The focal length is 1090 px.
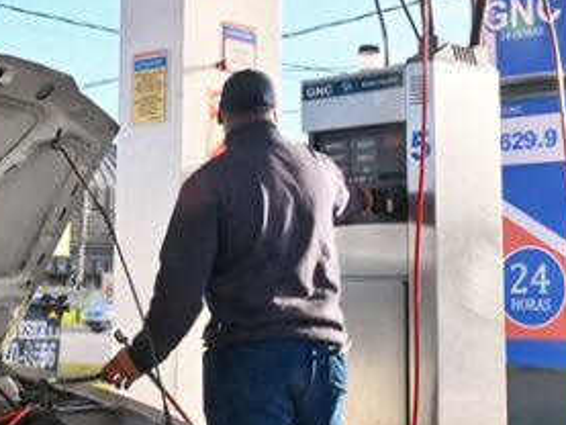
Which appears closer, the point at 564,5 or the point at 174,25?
the point at 174,25

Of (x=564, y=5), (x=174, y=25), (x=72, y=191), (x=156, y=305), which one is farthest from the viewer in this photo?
(x=564, y=5)

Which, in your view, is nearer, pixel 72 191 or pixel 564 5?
pixel 72 191

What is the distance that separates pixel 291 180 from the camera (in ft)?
11.9

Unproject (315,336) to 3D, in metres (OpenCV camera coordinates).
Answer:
(0.10, 0.39, 3.51)

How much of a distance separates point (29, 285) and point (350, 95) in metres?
1.60

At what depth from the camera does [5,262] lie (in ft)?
14.0

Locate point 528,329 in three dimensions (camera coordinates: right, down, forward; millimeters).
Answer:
(1889, 913, 8771)

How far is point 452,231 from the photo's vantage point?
445cm

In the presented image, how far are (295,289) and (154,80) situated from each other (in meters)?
1.87

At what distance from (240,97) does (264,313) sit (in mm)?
764

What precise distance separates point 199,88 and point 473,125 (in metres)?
1.26

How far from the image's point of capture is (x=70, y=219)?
14.3 ft

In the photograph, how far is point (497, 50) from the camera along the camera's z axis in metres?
9.16

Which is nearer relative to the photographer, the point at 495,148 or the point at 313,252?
the point at 313,252

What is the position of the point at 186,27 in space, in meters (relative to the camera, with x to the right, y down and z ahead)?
(-0.44, -0.85, 4.99)

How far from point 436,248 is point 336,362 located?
953 mm

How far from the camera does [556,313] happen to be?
8.63m

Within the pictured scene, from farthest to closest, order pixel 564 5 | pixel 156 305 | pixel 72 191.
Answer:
pixel 564 5 > pixel 72 191 > pixel 156 305

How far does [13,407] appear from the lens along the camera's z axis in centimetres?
377

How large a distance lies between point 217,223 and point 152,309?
347 millimetres

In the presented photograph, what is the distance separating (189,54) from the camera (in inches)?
197

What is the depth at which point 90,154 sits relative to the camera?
160 inches
